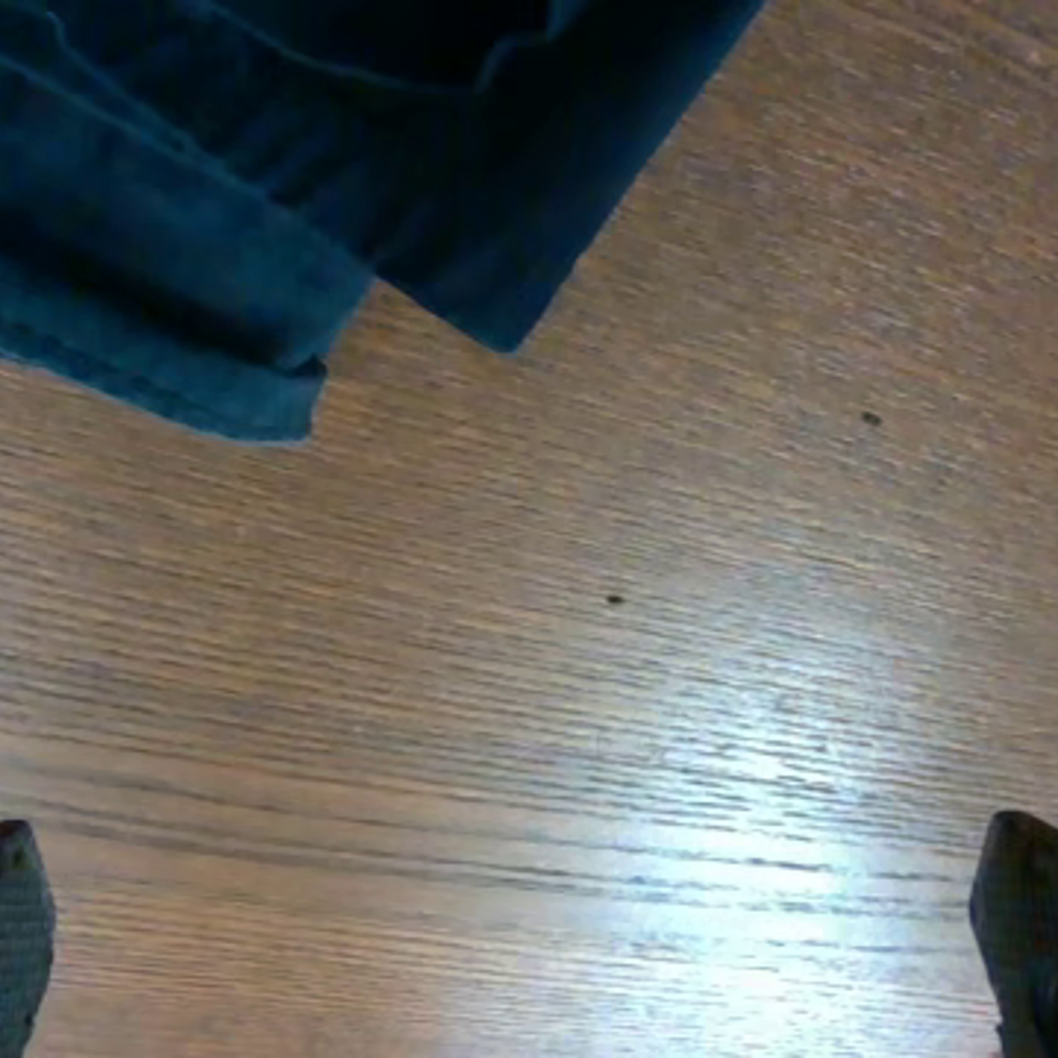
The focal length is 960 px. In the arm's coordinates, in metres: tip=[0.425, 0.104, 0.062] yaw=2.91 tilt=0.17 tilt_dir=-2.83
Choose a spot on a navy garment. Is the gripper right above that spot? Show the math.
Navy garment: at (116, 186)
Spot straight below the gripper: (456, 580)
Error right in the image ≈ -0.037 m
Error up in the image ≈ 0.063 m
Image right, in the arm's axes = (cos(yaw), sin(yaw)) = (cos(2.91), sin(2.91)) = (-0.973, 0.230)
Image up, in the arm's axes = (-sin(yaw), cos(yaw)) = (-0.230, -0.973)
Move = error right × image right + error up × image up = -0.037 × (-0.973, 0.230) + 0.063 × (-0.230, -0.973) = (0.022, -0.070) m
New position = tip + move = (0.425, 0.104) + (0.022, -0.070) = (0.447, 0.034) m
Distance to move = √(0.022² + (-0.070)²) = 0.073 m
Lined up (within 0.02 m)? 0.073 ≥ 0.02, so no
